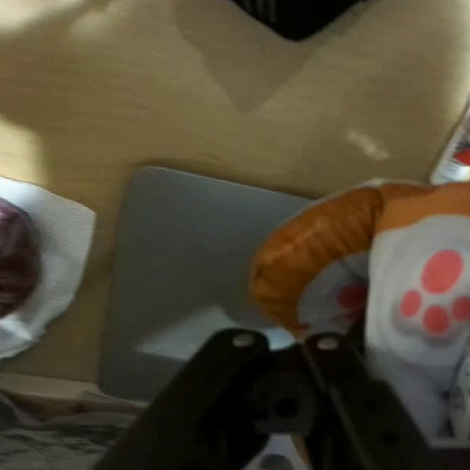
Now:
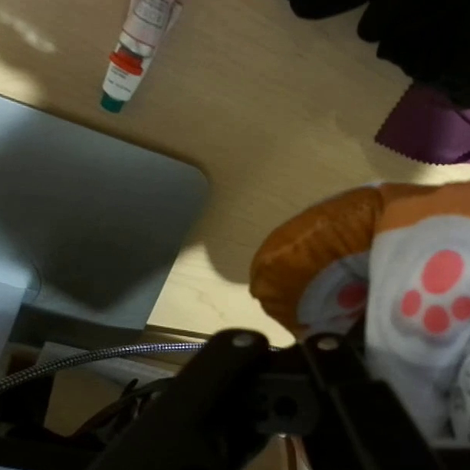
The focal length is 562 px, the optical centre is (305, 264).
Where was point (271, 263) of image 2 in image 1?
moved
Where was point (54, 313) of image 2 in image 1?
hidden
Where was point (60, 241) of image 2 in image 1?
hidden
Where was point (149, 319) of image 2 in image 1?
hidden
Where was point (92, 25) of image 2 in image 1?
[424, 128]
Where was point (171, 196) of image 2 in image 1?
hidden
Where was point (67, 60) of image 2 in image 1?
[395, 161]
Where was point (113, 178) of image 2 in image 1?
hidden
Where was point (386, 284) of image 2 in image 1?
moved
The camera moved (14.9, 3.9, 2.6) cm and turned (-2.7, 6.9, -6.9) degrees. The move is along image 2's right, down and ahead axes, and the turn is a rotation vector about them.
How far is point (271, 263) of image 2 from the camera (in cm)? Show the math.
Same point in image 1: it moved, so can't triangulate
Depth ~ 14.8 cm
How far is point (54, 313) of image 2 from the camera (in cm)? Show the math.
Same point in image 1: hidden, so can't triangulate
Depth ~ 41.8 cm
